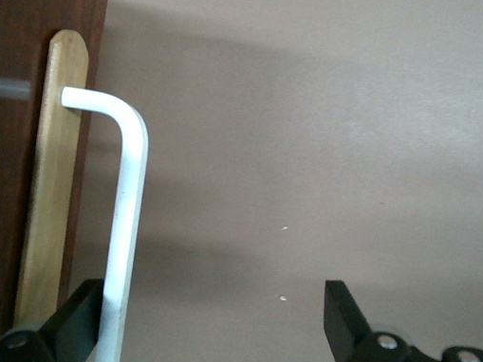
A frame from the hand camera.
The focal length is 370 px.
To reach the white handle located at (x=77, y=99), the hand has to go left.
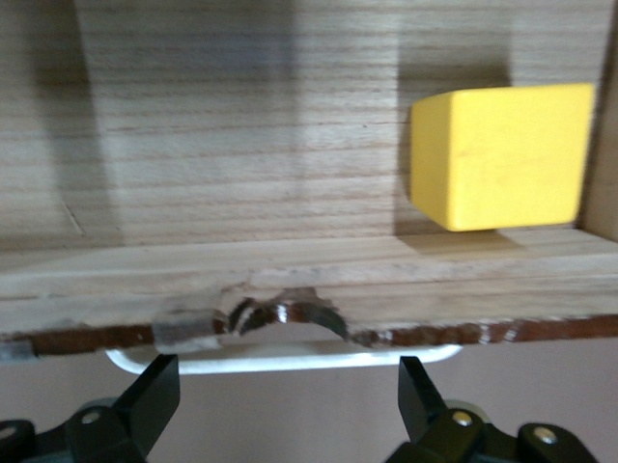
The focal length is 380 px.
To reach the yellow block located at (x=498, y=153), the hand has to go right.
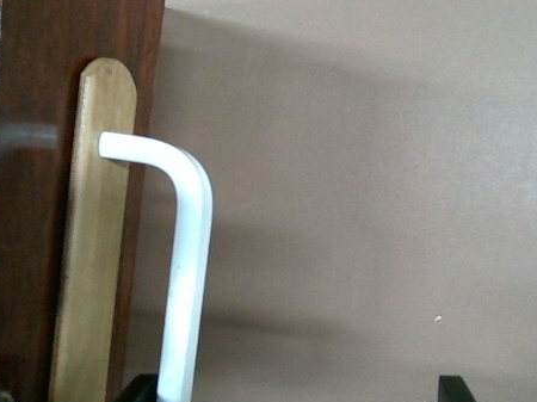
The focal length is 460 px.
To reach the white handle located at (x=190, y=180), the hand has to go left.
